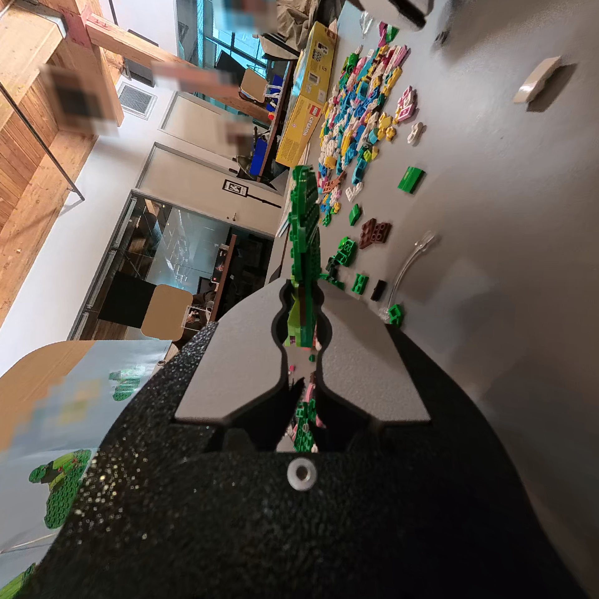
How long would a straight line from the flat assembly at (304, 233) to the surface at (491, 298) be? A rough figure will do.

Best guess: 0.09m.

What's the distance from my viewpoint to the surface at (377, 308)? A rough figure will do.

Close to 0.19m.

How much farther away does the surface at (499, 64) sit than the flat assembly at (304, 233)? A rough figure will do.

The surface at (499, 64) sits 0.03m further back.

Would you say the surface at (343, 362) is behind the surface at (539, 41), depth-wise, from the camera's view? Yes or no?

no

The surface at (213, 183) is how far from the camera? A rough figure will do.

Depth: 4.35m.

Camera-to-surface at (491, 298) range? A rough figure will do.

Looks like 0.11m.

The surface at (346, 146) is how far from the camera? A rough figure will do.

Its depth is about 0.32m.

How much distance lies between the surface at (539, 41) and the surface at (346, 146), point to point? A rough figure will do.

It comes to 0.22m.

